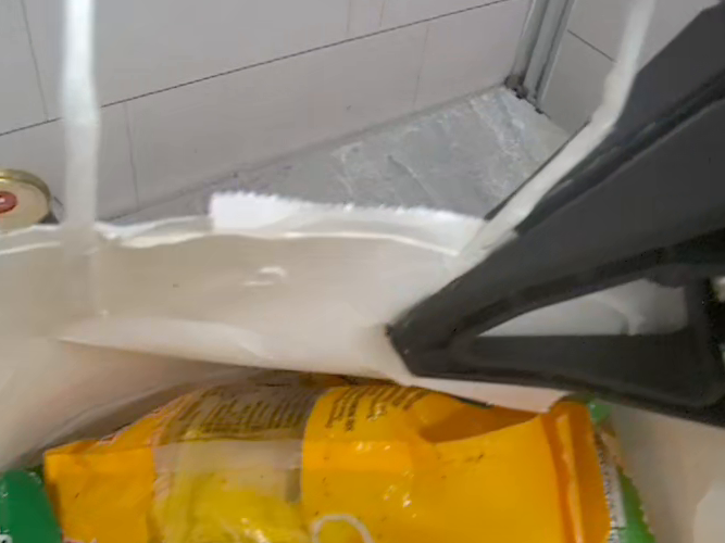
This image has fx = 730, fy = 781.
Of the spot at pixel (x=251, y=100) and the spot at pixel (x=451, y=237), the lower depth value goes to the spot at pixel (x=451, y=237).
Between the spot at pixel (x=339, y=0) and the spot at pixel (x=369, y=301), the nearer to the camera turns out to be the spot at pixel (x=369, y=301).
The distance of the spot at pixel (x=251, y=100) from the spot at pixel (x=339, y=0) is about 0.109m.
The distance separating the spot at pixel (x=369, y=301) and the spot at pixel (x=369, y=156) is roughly 0.553m.
When the spot at pixel (x=369, y=156) and the spot at pixel (x=255, y=427) are compared by camera distance, the farther is the spot at pixel (x=369, y=156).
The camera is separated from the spot at pixel (x=557, y=382) by 0.165m.
The distance separating the spot at pixel (x=255, y=427) and the spot at pixel (x=557, y=382) is roughly 0.085m.
